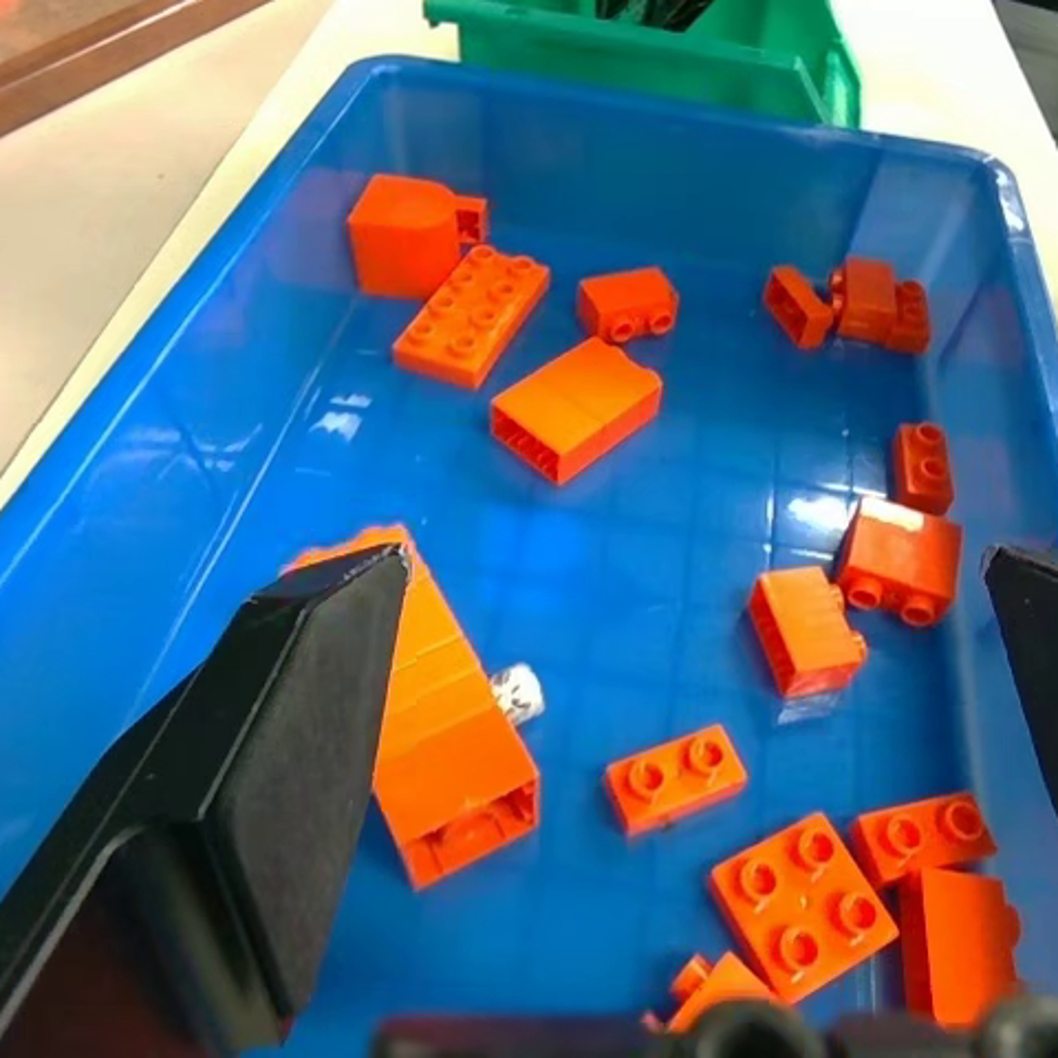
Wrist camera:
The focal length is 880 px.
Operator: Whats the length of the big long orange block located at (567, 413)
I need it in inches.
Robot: 1.8 inches
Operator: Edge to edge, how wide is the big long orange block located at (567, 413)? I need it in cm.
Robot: 3.2 centimeters
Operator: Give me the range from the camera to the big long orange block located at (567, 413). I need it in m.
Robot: 0.246 meters
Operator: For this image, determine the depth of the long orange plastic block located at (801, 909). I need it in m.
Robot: 0.168 meters
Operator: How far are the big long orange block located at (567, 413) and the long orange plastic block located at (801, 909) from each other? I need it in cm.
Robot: 14.1 centimeters
